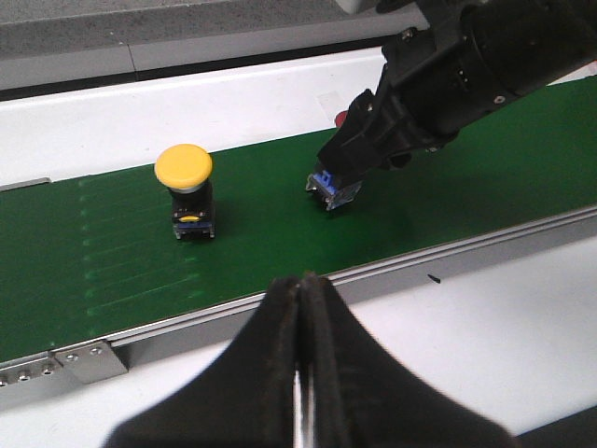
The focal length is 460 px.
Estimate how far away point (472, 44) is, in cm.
23.3
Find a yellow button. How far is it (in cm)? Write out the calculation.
Location: (183, 165)
Opposite edges: (155, 166), (212, 166)
Span in pixels = 212 − 155 = 57 px
Physical span ≈ 3.5 cm
Distance from the camera = focal length × physical span ÷ span in pixels = 460 × 3.5 ÷ 57 = 28.2 cm
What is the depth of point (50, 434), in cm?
33.9
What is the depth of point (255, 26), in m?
0.553
